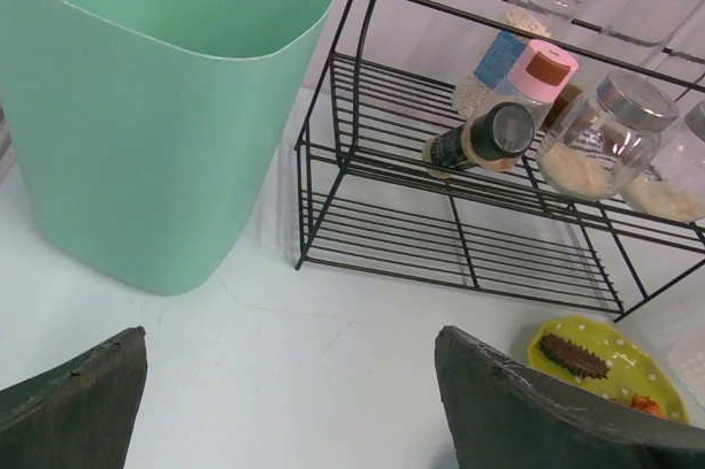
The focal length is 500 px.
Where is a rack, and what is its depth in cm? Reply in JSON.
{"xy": [375, 232], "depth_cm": 58.9}
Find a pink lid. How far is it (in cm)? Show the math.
Pixel: (544, 68)
Edges: (527, 95), (558, 47)
Span in pixels = √((558 − 527)² + (95 − 47)²) = 57 px
True span ≈ 5.0 cm
Depth = focal length × true span ÷ span in pixels = 500 × 5.0 ÷ 57 = 43.9 cm
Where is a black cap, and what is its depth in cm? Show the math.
Pixel: (504, 131)
Edges: (471, 137), (533, 124)
Span in pixels = √((533 − 471)² + (137 − 124)²) = 63 px
True span ≈ 4.5 cm
Depth = focal length × true span ÷ span in pixels = 500 × 4.5 ÷ 63 = 35.7 cm
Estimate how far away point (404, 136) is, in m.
0.665
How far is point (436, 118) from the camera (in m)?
0.763
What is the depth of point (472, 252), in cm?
61.8
